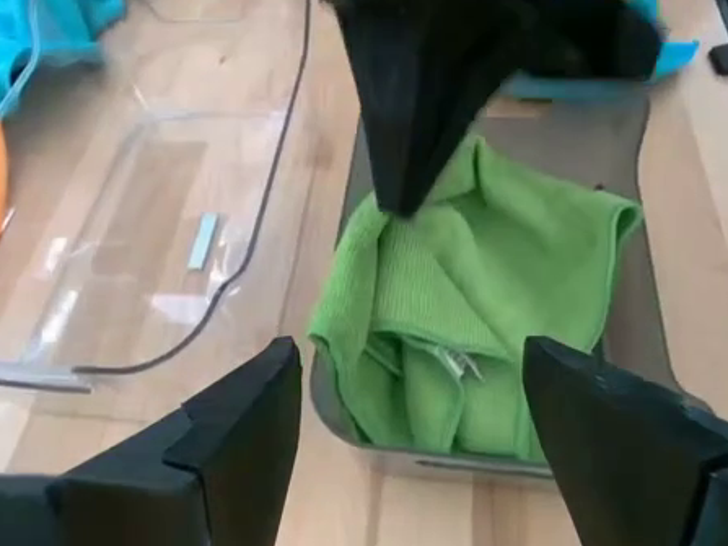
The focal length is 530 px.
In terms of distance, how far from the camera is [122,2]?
0.481 meters

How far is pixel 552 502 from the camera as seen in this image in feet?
0.796

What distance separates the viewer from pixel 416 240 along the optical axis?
0.237 m

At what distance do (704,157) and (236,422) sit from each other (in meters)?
0.374

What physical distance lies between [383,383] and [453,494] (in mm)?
66

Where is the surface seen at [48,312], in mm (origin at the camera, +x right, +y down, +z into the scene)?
(-194, 24, 320)

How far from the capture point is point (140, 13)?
0.478 meters

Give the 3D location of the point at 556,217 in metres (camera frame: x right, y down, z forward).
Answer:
(0.093, -0.027, 0.257)

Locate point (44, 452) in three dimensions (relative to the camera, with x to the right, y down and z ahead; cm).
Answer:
(-16.8, 9.5, 27.4)

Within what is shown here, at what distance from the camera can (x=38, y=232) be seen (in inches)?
13.91

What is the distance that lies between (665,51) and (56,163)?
0.440m

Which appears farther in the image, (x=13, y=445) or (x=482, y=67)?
(x=13, y=445)

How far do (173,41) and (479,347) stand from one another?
0.385 meters

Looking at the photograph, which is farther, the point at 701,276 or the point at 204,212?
the point at 204,212

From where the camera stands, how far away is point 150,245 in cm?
33.9

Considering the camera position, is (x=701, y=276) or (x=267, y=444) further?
(x=701, y=276)

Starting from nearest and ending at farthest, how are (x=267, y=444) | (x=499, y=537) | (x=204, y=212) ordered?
(x=267, y=444) → (x=499, y=537) → (x=204, y=212)

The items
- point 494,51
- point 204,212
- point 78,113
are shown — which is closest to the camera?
point 494,51

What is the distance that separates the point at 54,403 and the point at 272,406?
262 millimetres

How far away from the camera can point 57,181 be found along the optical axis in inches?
14.83

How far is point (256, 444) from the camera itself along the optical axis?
0.076 meters

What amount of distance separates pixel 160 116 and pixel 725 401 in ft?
1.342

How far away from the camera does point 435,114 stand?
177mm
